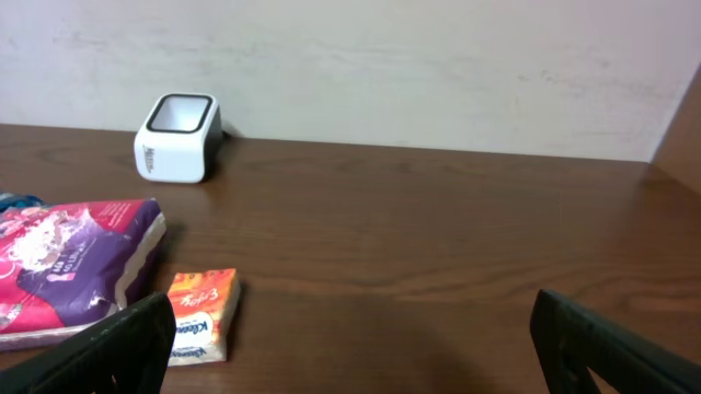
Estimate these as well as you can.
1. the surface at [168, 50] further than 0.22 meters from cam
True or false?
true
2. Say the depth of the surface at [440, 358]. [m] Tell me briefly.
It's about 0.270 meters away.
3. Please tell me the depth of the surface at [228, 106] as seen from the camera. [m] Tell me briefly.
Roughly 0.578 meters.
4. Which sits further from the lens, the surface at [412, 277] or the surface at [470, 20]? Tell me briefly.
The surface at [470, 20] is farther.
